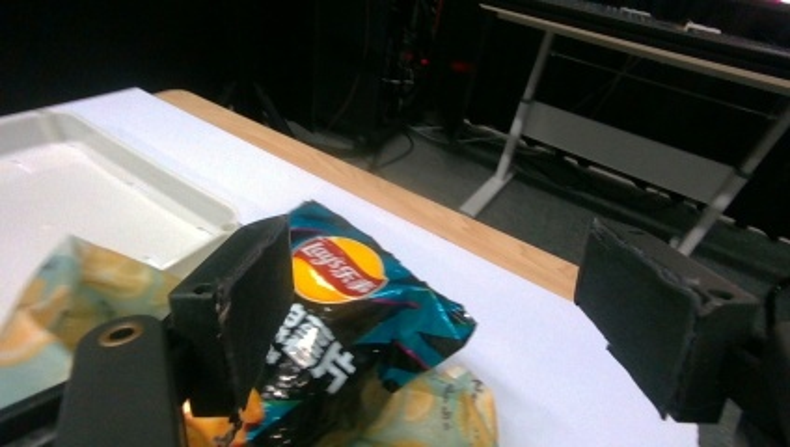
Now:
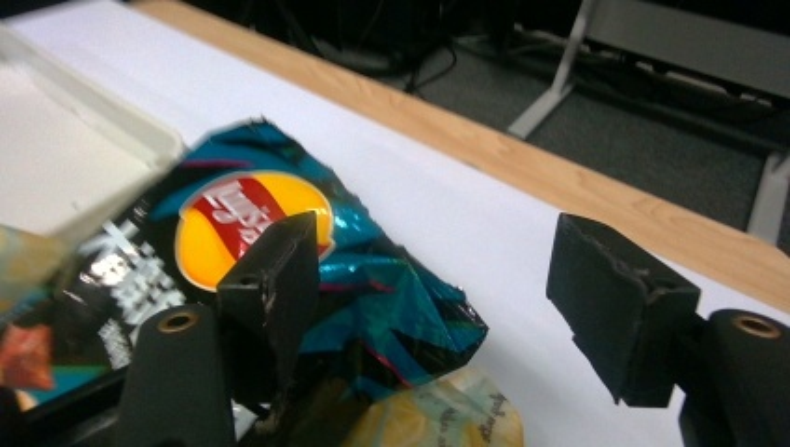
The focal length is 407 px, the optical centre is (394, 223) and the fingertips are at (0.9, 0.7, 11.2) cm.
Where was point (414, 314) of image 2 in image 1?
[432, 320]
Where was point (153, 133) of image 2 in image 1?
[208, 204]
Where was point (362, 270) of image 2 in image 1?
[403, 294]
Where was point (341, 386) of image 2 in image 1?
[380, 374]
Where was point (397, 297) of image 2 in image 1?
[422, 310]
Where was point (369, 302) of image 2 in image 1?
[406, 314]
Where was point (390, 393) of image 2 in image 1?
[410, 378]
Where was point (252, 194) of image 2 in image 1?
[332, 250]
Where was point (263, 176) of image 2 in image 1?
[334, 239]
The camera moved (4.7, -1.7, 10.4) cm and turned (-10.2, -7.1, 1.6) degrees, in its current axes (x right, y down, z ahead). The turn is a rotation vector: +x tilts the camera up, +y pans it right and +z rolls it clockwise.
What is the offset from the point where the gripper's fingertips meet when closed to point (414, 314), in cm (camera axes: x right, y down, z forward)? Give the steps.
Same point in image 1: (432, 320)
Lens distortion: small
Corrected for the turn = (432, 320) rotated by (10.2, 7.1, -1.6) degrees = (484, 245)
Parallax in x = 484 - 414 = 70 px
Pixels from centre = 484 - 394 = 90 px
Depth = (focal length * move right - pixels from centre * move ahead) / parallax = (407 * 4.7 - 90 * 10.4) / 70 = (1912.9 - 936) / 70 = 976.9 / 70 = 14.0 cm
Right of the camera = (x - centre x) * depth / focal length = (414 - 394) * 14.0 / 407 = 0.7 cm
Down from the camera = (y - centre y) * depth / focal length = (314 - 223) * 14.0 / 407 = 3.1 cm
From the fingertips = (right, down, depth) - fingertips = (0.7, 3.1, 14.0) - (0.9, 0.7, 11.2) = (-0.2, 2.4, 2.8) cm
Between the fingers? no
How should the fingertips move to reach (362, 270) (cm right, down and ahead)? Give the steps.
Same point in image 1: (403, 294)
Lens distortion: small
Corrected for the turn = (403, 294) rotated by (10.2, 7.1, -1.6) degrees = (454, 220)
Parallax in x = 454 - 362 = 92 px
Pixels from centre = 454 - 394 = 60 px
Depth = (focal length * move right - pixels from centre * move ahead) / parallax = (407 * 4.7 - 60 * 10.4) / 92 = (1912.9 - 624) / 92 = 1288.9 / 92 = 14.0 cm
Right of the camera = (x - centre x) * depth / focal length = (362 - 394) * 14.0 / 407 = -1.1 cm
Down from the camera = (y - centre y) * depth / focal length = (270 - 223) * 14.0 / 407 = 1.6 cm
From the fingertips = (right, down, depth) - fingertips = (-1.1, 1.6, 14.0) - (0.9, 0.7, 11.2) = (-2.0, 0.9, 2.8) cm
Between the fingers? no
